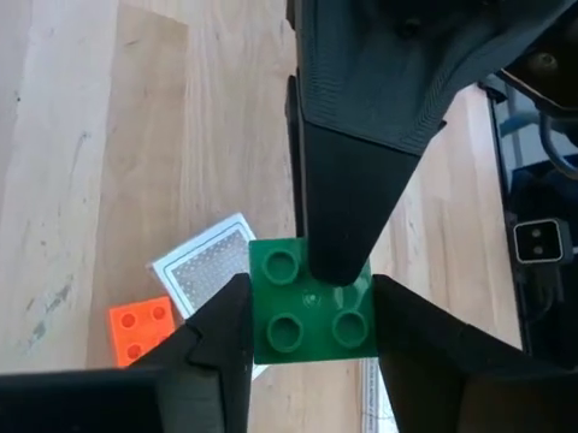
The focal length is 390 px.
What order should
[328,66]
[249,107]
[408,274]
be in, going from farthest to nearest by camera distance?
[408,274] → [249,107] → [328,66]

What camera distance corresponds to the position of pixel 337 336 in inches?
3.74

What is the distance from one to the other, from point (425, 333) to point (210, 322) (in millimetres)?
40

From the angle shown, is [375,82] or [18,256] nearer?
[375,82]

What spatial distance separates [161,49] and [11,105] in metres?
0.101

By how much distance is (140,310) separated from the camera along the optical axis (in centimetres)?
20.3

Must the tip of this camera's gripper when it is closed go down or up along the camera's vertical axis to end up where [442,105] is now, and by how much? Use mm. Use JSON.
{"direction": "up", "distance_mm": 45}

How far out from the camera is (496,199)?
1.470ft

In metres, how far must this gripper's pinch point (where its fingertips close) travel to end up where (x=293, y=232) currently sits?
0.180

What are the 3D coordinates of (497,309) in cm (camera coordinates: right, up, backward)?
(21.3, -9.6, -40.3)

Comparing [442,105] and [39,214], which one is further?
[39,214]

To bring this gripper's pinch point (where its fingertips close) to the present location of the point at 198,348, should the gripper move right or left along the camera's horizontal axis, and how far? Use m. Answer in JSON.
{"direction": "left", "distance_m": 0.022}

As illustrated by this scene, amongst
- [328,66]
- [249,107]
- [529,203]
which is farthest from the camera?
[529,203]

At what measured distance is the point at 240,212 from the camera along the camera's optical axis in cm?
27.0

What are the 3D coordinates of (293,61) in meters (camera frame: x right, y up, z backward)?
(0.003, 0.129, -0.325)

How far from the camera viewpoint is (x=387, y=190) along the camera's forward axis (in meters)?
0.089

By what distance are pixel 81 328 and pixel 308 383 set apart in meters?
0.152

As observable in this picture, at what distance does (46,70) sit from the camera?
0.725 ft

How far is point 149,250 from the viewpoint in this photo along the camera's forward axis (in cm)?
23.2

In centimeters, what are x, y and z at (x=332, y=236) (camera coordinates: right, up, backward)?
(1.0, -0.5, -9.2)

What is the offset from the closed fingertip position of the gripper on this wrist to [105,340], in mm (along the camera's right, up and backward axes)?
(-107, -48, -99)

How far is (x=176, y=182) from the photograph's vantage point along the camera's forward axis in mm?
250

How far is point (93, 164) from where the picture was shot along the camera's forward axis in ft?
0.737

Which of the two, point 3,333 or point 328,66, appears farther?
point 3,333

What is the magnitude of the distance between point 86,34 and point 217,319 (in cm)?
23.8

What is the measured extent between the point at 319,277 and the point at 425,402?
3.5cm
